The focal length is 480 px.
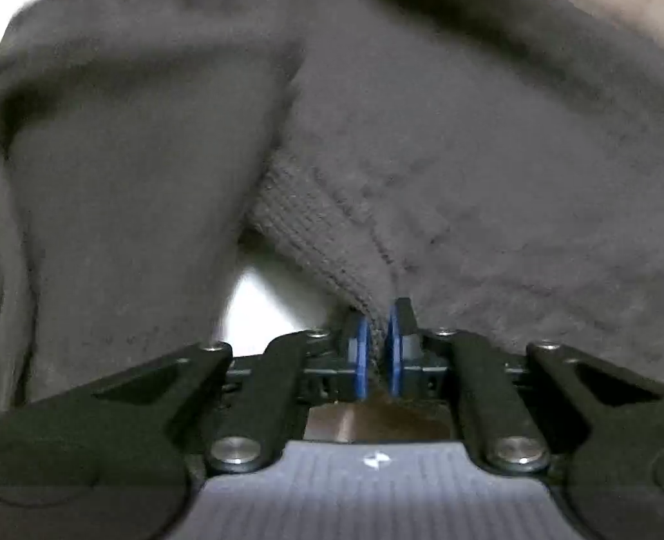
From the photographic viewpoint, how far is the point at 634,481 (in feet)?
0.17

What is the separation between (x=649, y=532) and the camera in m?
0.04

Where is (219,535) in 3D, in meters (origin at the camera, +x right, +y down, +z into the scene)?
(-0.015, 0.034, 0.053)

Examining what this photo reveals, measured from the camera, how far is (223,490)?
0.06 metres

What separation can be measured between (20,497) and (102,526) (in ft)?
0.05

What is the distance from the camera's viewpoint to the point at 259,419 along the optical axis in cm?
7.5

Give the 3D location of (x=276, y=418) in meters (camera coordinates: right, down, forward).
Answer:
(-0.009, 0.024, 0.076)

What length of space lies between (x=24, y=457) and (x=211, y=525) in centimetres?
3.2

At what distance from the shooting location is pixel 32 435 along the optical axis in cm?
6.4

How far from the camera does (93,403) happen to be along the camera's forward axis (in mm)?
75

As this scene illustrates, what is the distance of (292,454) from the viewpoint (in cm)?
6.8

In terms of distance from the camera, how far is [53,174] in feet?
0.58

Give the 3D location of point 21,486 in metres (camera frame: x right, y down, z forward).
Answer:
(-0.045, 0.032, 0.053)

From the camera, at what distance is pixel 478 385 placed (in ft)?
0.26

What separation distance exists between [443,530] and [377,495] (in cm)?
1.1
